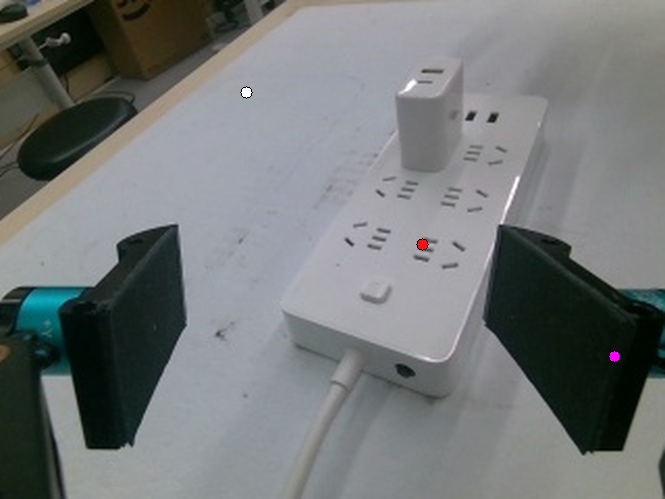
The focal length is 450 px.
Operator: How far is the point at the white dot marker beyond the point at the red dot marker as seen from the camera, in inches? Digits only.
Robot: 9.3
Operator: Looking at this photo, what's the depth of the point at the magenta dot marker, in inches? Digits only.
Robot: 2.9
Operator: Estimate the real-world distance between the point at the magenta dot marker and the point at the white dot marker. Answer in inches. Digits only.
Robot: 18.1
